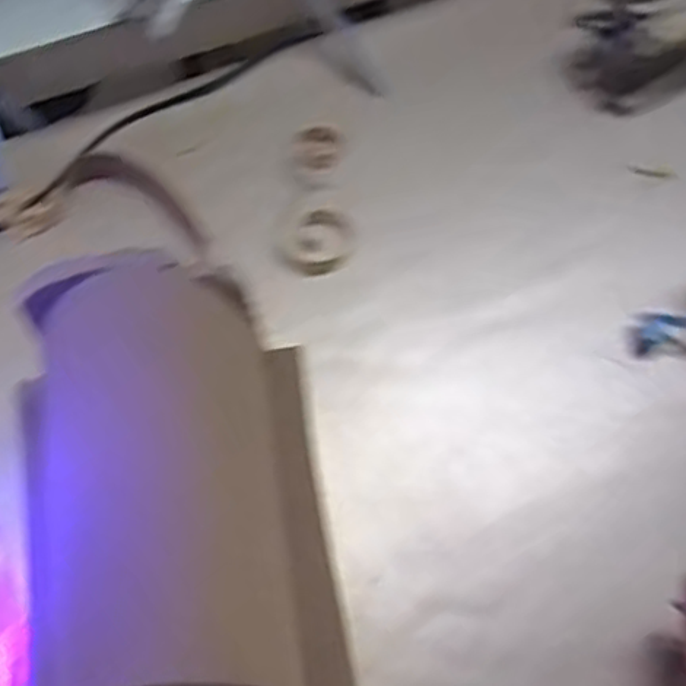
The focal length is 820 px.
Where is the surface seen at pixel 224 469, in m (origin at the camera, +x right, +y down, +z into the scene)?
(-0.058, 0.062, 0.394)

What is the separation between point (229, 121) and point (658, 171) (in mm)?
260

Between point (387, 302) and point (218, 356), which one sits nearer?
point (218, 356)

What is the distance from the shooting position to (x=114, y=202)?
52.0cm

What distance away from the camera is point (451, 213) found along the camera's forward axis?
21.76 inches

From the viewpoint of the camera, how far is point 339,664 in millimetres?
387

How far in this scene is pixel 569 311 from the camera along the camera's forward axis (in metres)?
0.52

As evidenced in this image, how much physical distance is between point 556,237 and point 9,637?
15.82 inches

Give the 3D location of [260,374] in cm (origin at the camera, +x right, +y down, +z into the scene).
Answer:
(-4.5, 1.8, 44.1)

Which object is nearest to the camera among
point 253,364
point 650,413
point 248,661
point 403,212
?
point 248,661

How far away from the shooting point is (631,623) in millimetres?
428

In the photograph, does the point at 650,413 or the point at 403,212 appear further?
the point at 403,212

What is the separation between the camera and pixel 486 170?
1.875 ft

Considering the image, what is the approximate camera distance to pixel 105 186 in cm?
52.2

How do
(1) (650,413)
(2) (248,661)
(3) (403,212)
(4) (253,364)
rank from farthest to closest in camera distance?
(3) (403,212)
(1) (650,413)
(4) (253,364)
(2) (248,661)

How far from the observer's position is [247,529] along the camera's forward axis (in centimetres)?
39.2

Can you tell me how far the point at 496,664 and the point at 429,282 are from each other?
0.757 feet

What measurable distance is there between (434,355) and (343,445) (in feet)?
0.26

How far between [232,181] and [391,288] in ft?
0.39

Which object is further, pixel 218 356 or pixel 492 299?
pixel 492 299

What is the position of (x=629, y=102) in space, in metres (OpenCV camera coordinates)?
(0.168, -0.139, 0.592)

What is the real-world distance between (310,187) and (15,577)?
298 mm

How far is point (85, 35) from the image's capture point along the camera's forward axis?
55.9 centimetres
